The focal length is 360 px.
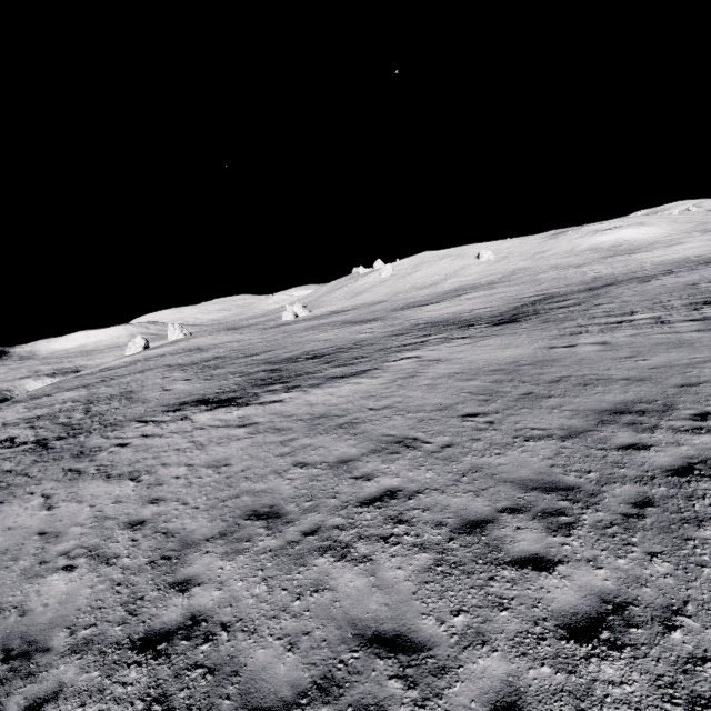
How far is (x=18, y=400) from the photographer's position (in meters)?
38.6

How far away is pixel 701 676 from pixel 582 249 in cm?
7569

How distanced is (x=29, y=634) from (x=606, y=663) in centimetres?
839

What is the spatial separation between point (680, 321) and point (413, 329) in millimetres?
17991

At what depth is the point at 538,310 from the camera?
1079 inches

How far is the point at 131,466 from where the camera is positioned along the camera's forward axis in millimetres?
12539

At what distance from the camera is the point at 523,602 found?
465 centimetres

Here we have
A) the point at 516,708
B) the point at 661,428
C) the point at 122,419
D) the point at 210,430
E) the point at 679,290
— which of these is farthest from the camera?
the point at 679,290

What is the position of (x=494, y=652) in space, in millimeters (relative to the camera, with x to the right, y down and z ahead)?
(1618, 3448, 4125)

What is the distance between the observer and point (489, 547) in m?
5.67

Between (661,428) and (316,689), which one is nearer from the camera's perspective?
(316,689)

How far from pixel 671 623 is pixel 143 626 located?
281 inches

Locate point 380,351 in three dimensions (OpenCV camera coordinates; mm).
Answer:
(1704, -265, 24234)

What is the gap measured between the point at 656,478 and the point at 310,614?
6.40 metres

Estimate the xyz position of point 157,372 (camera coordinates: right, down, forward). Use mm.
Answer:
(-21389, 1857, 38344)

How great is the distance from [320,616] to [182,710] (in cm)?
184

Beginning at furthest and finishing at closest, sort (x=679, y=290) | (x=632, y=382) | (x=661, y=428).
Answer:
(x=679, y=290)
(x=632, y=382)
(x=661, y=428)

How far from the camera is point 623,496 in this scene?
20.2ft

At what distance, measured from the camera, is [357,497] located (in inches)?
307

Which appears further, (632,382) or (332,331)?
(332,331)

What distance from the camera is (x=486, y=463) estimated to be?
26.4 feet

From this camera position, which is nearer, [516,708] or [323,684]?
[516,708]

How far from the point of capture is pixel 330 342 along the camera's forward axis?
34.2 m
